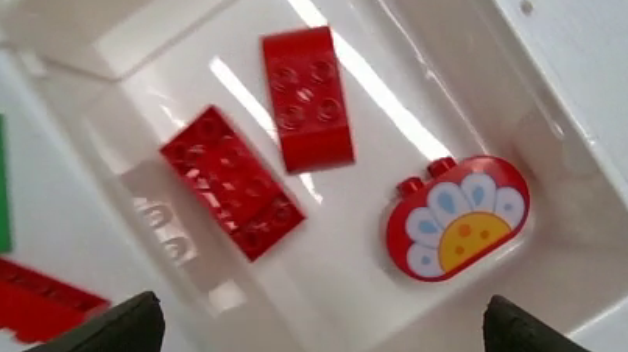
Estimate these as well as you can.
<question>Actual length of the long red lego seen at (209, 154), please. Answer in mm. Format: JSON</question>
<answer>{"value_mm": 62}</answer>
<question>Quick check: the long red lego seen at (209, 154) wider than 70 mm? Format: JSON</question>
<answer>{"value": false}</answer>
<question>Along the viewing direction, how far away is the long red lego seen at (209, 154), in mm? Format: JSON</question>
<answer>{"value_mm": 261}</answer>
